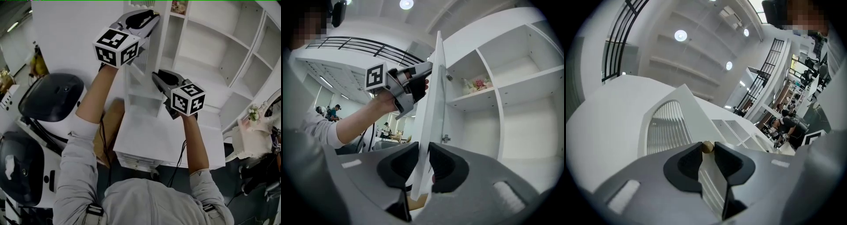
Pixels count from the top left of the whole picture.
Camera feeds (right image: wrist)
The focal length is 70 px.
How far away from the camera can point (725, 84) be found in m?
4.880

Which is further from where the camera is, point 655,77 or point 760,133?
point 655,77

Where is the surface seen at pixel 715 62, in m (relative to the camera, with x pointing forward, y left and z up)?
(3.705, -0.536, 3.158)

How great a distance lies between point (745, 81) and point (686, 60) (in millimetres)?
4651

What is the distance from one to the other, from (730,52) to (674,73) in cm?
398.4

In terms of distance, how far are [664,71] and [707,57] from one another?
8.731 ft

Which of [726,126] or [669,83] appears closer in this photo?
[726,126]

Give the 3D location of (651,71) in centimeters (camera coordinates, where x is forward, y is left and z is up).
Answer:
(264.4, 299.5, 214.4)

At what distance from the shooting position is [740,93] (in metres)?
5.484

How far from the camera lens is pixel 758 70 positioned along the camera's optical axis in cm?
337.8

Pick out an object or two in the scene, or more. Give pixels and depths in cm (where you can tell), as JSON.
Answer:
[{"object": "arched louvred panel", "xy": [665, 130]}, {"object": "small brass knob", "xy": [707, 146], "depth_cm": 10.9}]

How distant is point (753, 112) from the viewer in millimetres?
3374

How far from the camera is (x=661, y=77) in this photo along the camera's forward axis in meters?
3.082

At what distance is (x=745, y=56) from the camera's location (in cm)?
345.6

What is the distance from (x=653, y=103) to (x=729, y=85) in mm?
5012

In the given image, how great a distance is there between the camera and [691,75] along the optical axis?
3.755m

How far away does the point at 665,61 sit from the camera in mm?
2683

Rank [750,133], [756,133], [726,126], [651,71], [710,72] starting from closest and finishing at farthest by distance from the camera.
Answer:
1. [726,126]
2. [750,133]
3. [756,133]
4. [651,71]
5. [710,72]
